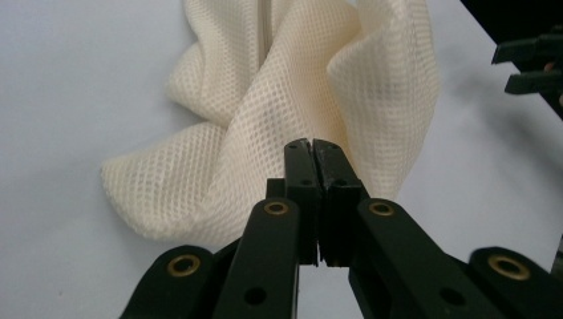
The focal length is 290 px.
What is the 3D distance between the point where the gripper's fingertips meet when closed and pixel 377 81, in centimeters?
6.8

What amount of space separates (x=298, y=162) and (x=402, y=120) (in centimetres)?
9.4

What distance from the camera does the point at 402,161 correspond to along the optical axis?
0.567 feet

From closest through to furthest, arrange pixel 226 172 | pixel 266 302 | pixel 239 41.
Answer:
pixel 266 302, pixel 226 172, pixel 239 41

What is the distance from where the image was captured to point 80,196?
0.159 metres

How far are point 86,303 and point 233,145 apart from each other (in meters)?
0.109

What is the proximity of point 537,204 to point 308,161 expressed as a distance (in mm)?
377

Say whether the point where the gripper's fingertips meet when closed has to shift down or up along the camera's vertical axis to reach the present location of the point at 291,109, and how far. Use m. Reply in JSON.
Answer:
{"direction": "up", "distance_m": 0.032}

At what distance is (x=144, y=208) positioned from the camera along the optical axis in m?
0.155

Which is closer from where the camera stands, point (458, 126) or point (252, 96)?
point (252, 96)

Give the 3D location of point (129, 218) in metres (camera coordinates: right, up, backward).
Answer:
(-0.082, -0.032, -0.154)

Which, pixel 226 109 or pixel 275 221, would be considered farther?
pixel 226 109

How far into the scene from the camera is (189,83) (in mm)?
191

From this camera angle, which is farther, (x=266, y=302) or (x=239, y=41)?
(x=239, y=41)

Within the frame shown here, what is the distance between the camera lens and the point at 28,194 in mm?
151

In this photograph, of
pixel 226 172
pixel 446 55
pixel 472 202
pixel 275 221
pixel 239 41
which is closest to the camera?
pixel 275 221

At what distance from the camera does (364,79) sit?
0.151 metres

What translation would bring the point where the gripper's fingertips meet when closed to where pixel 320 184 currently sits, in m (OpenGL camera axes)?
(0.002, -0.006, 0.020)

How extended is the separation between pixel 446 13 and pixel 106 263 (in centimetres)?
50.3

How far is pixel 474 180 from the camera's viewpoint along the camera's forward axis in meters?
0.304

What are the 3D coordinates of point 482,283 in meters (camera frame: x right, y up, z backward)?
(0.039, -0.024, -0.056)

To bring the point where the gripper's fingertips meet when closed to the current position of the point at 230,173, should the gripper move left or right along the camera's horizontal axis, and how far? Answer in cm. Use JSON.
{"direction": "left", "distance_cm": 3.8}

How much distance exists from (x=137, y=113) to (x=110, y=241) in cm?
8.1

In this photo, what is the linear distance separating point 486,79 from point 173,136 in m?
0.421

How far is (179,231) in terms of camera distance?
145mm

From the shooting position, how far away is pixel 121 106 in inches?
7.30

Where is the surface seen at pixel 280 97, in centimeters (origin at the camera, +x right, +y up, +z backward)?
(-0.1, 3.6, -17.0)
